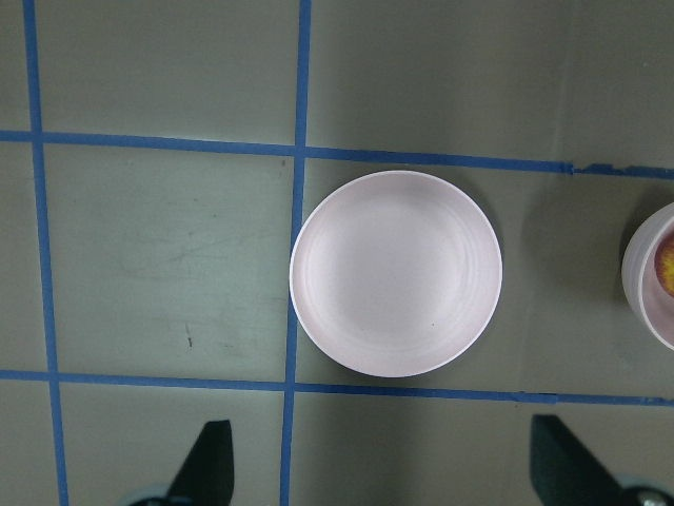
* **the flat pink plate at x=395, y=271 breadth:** 19.9 cm
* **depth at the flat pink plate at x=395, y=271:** 47.6 cm
